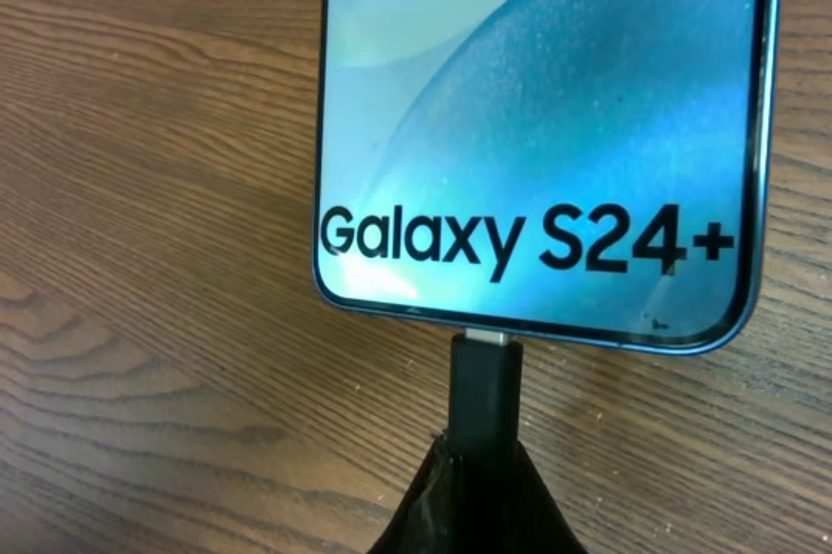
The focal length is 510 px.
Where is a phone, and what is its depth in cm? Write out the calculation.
Pixel: (544, 126)
Edges: (318, 160), (766, 178)
Size in the image = √((766 - 318)² + (178 - 160)²) = 448 px
Actual size ≈ 6.9 cm
Depth = focal length · actual size / size in the image = 510 · 6.9 / 448 = 7.9 cm
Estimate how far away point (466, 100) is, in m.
0.076
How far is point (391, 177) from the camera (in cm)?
8.1
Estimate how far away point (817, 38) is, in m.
0.177
